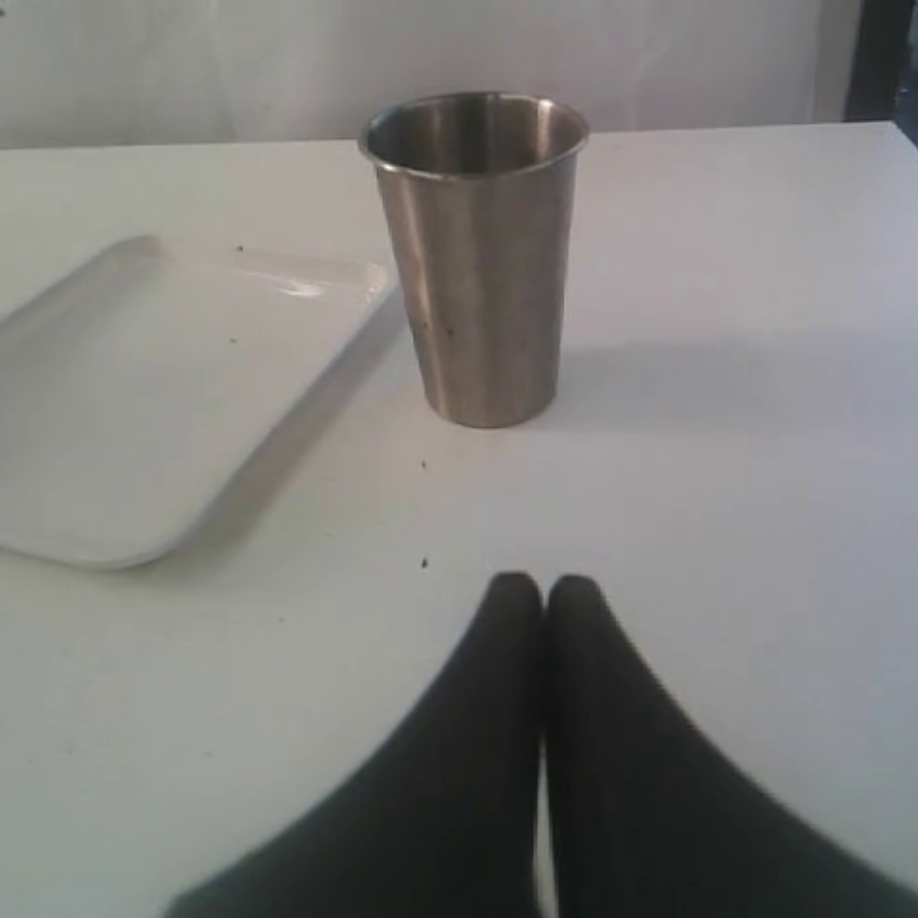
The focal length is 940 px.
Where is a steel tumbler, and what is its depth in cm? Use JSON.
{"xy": [477, 259], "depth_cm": 35.0}
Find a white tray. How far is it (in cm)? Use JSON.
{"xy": [113, 393], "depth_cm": 44.4}
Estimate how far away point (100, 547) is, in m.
0.357
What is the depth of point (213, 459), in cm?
40.1
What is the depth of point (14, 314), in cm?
49.0
